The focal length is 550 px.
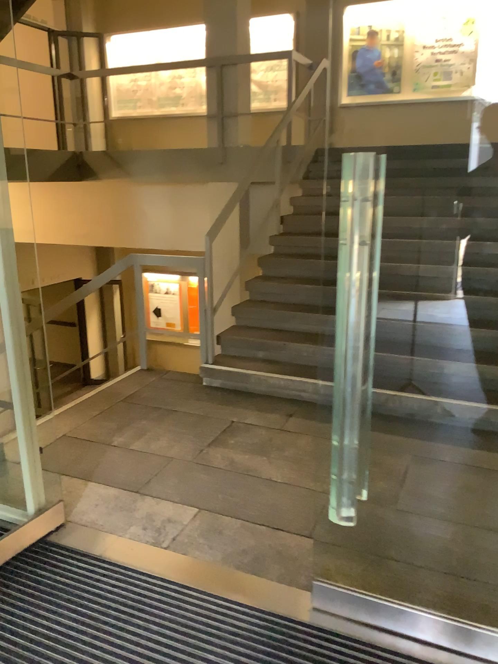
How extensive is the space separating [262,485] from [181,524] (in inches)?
19.3

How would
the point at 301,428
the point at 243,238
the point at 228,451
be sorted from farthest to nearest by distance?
the point at 243,238 > the point at 301,428 > the point at 228,451

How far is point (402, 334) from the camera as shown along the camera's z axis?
3.90 meters

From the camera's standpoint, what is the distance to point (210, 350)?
407 cm

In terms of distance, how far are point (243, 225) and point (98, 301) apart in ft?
4.58

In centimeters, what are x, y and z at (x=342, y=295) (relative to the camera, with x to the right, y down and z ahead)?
(31, -9, 179)

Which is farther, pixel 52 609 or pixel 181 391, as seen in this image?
pixel 181 391

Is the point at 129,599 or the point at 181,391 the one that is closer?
the point at 129,599

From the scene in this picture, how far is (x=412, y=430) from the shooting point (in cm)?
331

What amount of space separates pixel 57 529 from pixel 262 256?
10.3 feet

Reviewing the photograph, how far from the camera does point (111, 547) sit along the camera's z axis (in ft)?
7.43

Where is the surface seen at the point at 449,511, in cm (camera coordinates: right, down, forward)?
(92, 86, 253)

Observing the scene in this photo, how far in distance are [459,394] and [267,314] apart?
5.26ft

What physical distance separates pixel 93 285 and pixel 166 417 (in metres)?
1.42

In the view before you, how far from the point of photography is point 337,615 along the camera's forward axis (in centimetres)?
190

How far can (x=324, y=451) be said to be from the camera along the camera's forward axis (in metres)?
3.13

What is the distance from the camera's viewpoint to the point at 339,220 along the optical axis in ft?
6.66

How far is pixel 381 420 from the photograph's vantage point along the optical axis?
136 inches

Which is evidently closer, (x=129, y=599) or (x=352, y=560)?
(x=129, y=599)

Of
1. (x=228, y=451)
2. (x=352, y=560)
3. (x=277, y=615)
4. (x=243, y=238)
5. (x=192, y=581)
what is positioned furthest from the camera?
(x=243, y=238)

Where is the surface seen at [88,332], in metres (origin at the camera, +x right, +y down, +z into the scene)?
(-1.30, 0.06, 4.49)

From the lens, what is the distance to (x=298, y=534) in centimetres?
237

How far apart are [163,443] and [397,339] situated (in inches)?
70.5
